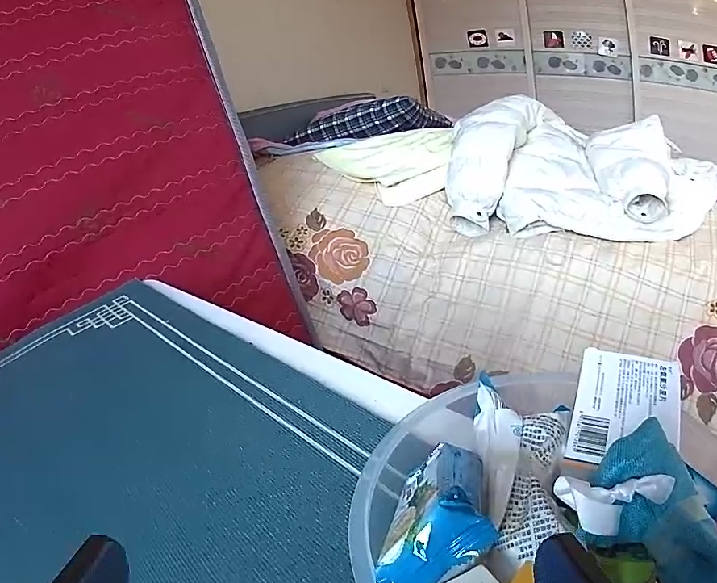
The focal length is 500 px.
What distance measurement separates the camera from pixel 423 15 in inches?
128.27

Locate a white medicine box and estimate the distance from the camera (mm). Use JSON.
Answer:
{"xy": [622, 400], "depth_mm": 243}

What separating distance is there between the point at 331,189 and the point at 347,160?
3.56 inches

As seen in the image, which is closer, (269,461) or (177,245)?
(269,461)

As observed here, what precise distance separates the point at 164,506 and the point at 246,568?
7.4 cm

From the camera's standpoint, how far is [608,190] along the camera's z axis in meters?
0.924

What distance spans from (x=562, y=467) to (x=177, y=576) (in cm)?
20.8

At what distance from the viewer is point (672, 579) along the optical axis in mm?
145

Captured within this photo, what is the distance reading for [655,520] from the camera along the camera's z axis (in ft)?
0.529

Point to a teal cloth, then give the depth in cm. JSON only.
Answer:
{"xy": [665, 513], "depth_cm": 15.9}

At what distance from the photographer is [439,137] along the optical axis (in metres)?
1.147

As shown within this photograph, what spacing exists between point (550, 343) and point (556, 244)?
198mm

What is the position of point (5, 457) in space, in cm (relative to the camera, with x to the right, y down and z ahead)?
(-28.5, 11.8, 31.1)

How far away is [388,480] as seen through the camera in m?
0.239

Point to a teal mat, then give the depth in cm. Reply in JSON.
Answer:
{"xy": [138, 473], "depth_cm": 29.1}

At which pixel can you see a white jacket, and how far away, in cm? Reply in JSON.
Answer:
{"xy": [565, 174], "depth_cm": 98.4}

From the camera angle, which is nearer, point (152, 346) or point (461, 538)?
point (461, 538)

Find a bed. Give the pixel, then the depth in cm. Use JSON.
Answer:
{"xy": [573, 295], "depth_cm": 88.1}

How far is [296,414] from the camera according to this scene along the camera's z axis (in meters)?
0.335

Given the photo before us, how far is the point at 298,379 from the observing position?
1.221 feet

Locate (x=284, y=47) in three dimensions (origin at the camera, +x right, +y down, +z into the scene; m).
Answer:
(-0.327, -1.178, 2.160)

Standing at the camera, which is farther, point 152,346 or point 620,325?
point 620,325
